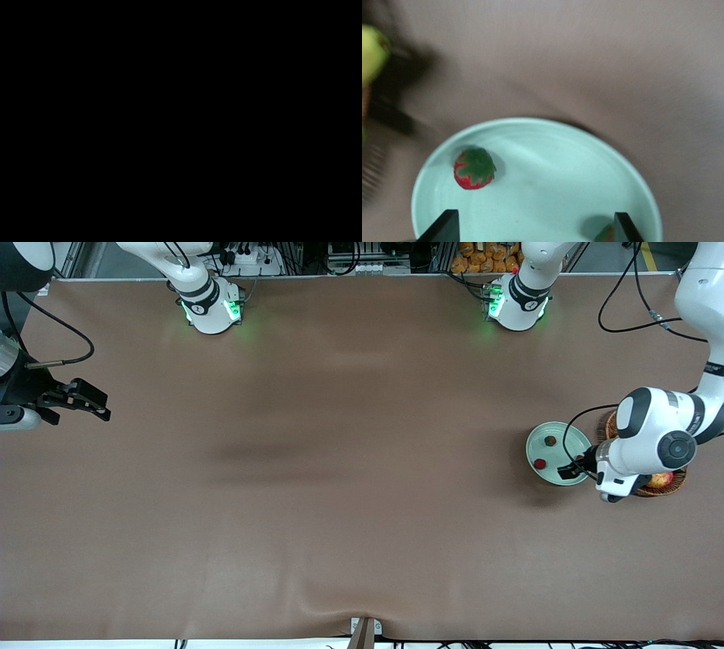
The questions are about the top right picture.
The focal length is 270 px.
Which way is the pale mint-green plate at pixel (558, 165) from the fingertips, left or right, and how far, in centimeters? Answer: Measured sideways from the fingers, the position of the pale mint-green plate at pixel (558, 165) is 1.4 cm right.
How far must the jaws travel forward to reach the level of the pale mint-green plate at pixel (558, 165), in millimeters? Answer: The forward distance from the fingertips along the tool axis to the pale mint-green plate at pixel (558, 165) is 47 mm.
